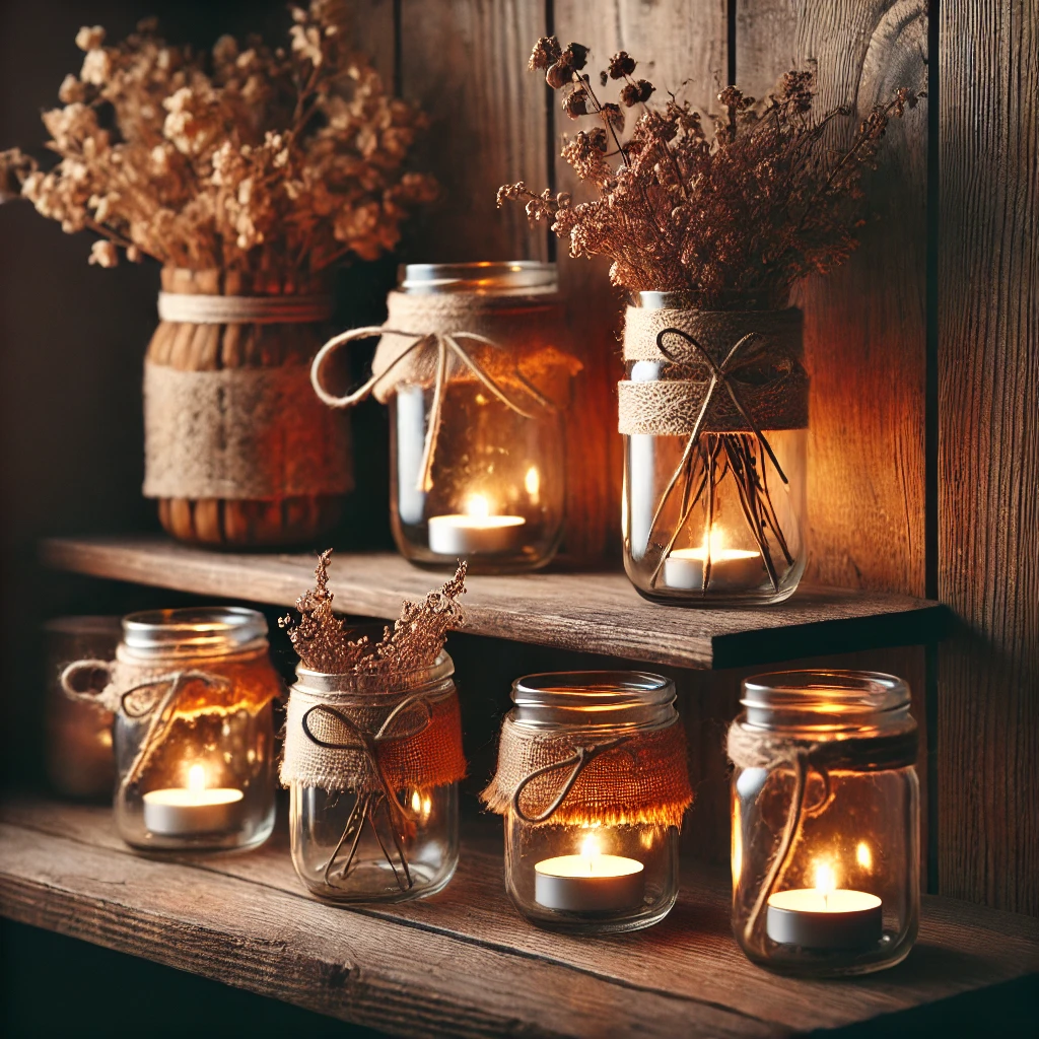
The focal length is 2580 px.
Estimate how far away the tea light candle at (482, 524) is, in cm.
106.1
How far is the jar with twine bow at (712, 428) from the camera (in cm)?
96.0
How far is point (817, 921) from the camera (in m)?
0.900
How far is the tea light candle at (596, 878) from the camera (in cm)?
95.2
